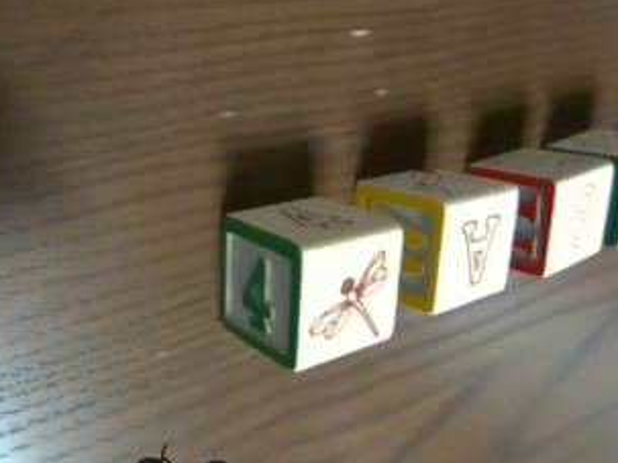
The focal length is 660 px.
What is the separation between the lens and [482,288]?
0.184m

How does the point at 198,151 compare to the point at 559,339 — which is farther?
the point at 559,339

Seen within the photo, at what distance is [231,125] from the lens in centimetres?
15.3

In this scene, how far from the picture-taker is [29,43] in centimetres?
11.7

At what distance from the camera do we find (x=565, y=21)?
23.7 cm

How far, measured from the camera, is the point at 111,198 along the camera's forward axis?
0.446 ft

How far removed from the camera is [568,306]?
293mm

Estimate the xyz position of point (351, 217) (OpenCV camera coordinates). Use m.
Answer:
(0.009, -0.003, 0.158)

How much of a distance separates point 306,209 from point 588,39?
5.61 inches

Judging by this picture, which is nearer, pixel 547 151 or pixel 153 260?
pixel 153 260

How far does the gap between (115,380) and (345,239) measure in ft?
0.201

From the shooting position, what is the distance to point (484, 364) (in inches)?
10.22

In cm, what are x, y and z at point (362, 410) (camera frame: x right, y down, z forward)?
(1.6, 5.7, 21.6)

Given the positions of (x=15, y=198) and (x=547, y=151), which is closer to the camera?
(x=15, y=198)

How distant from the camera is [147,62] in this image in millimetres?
135

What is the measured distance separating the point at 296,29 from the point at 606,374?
10.06 inches

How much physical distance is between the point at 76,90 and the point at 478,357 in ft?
0.601

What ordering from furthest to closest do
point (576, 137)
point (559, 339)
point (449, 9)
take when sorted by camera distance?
1. point (559, 339)
2. point (576, 137)
3. point (449, 9)

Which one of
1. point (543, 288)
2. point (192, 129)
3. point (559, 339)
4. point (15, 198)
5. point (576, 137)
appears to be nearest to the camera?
point (15, 198)

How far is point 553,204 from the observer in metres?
0.199

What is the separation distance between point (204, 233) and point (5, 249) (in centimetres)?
4.8

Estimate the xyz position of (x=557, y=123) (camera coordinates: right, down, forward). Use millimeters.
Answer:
(84, -37, 250)

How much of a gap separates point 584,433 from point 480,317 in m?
0.133
